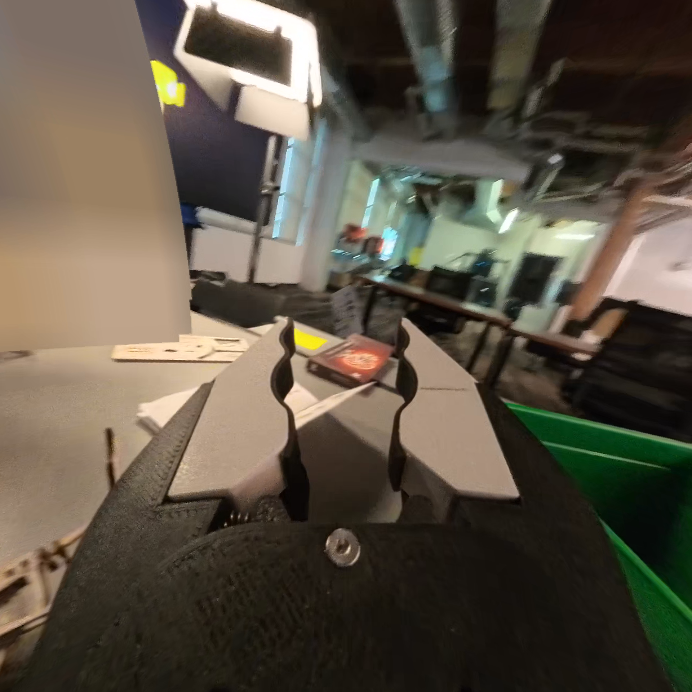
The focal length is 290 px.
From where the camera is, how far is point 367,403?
0.399 m

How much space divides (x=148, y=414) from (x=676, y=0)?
461.7 centimetres

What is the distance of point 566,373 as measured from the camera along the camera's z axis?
4.239 meters

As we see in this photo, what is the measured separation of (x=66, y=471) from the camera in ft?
0.644

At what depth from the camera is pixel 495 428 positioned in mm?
77

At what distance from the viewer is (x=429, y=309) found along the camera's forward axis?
2945mm

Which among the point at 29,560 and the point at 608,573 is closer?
the point at 608,573

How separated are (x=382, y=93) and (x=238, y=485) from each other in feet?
18.544

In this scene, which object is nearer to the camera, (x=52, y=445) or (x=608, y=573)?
(x=608, y=573)

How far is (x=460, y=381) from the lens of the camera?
9.3 cm

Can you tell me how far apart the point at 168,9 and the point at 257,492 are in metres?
2.144

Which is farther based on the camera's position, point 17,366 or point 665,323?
point 665,323

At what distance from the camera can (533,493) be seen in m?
0.062

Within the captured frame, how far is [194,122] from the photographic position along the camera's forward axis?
1575 mm

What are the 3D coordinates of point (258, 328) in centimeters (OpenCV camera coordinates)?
(-17.6, -3.5, 58.9)

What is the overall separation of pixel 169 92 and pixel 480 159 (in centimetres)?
430.5

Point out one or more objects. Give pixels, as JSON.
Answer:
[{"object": "sheet", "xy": [180, 352]}]

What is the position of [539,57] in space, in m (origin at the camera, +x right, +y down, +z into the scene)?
(1.988, -2.957, 2.979)
